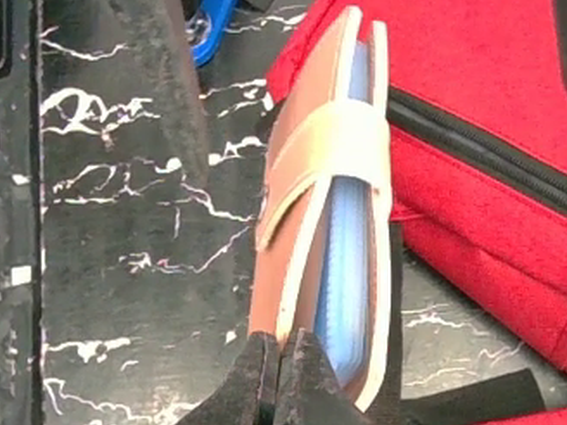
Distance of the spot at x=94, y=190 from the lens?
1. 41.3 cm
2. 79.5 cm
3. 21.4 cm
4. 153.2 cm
1
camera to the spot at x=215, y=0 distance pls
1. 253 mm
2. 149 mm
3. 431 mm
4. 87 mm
3
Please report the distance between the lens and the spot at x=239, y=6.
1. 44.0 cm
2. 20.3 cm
1
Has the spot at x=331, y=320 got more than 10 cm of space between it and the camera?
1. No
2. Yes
2
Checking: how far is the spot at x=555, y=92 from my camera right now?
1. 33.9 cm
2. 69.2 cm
1
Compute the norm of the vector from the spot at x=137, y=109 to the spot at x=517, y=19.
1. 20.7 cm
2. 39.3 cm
1
